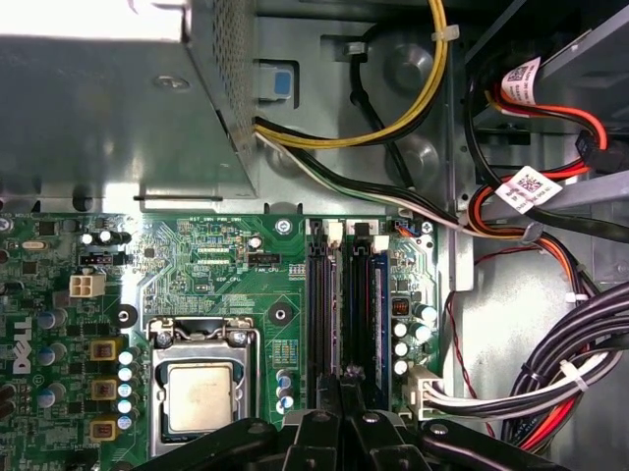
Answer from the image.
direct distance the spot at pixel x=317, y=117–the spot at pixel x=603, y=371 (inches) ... 6.7
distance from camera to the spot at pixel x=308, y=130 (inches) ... 8.2
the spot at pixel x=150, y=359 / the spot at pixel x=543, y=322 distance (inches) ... 8.4
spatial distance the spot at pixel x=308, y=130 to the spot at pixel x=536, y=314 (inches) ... 6.5
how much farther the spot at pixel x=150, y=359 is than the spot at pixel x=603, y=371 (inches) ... 1.5
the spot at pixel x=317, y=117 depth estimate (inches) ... 8.2
